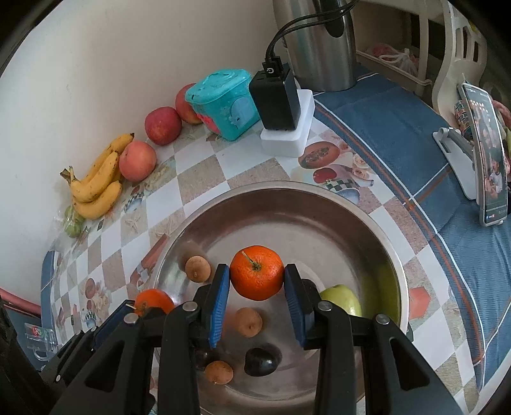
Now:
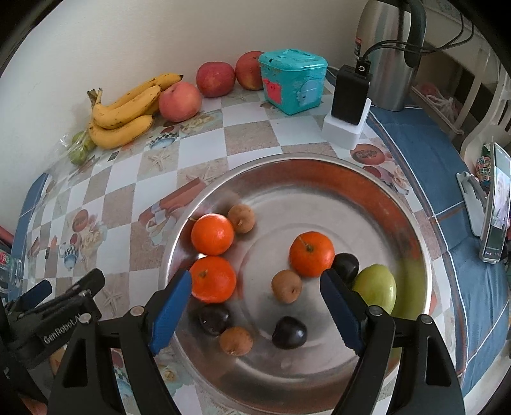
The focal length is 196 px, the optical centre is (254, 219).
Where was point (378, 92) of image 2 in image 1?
[323, 74]
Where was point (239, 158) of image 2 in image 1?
[192, 205]
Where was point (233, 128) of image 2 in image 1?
[185, 174]
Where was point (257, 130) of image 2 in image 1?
[206, 168]
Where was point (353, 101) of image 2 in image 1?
[278, 107]
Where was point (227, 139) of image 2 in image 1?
[181, 187]
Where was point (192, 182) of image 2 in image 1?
[161, 239]
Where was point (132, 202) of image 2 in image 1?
[122, 267]
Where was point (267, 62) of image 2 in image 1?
[190, 100]
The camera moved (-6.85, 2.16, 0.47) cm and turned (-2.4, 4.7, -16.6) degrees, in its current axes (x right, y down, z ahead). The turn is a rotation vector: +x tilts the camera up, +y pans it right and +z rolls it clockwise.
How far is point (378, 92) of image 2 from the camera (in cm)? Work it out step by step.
Match in image 1: (323, 74)
Lens distortion: too large to triangulate
Depth by eye ≈ 24.4 cm
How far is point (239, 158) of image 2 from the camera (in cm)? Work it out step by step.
Match in image 1: (192, 205)
Lens distortion: small
With the camera's turn undone = (192, 205) rotated by (2.4, -4.7, 16.6) degrees = (182, 176)
Disparity in x = 182 - 239 = -57 px
Pixels from centre = 182 - 254 = -72 px
Depth = (focal length · move right - pixels from centre · move ahead) / disparity = (196 · (-6.85) - (-72) · 0.47) / (-57) = (-1342.6 - (-33.84)) / (-57) = -1308.76 / (-57) = 23.0 cm
